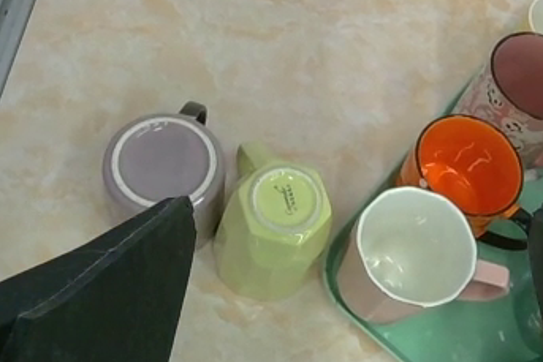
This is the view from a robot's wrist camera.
Exchanging the mauve mug near (163, 157) with the green mug near (273, 233), does the mauve mug near (163, 157) travel toward the image's right or left side?
=> right
If the green mug near (273, 233) had been mistakenly moved to exactly where the mauve mug near (163, 157) is, which way would it need to go back in the image, right or left?
=> right
Which side border of the image, right or left, has more space between it and the green floral tray near (459, 346)?
=> left
Is the green floral tray near (459, 346)'s pixel x-coordinate less than half the image width?
=> no
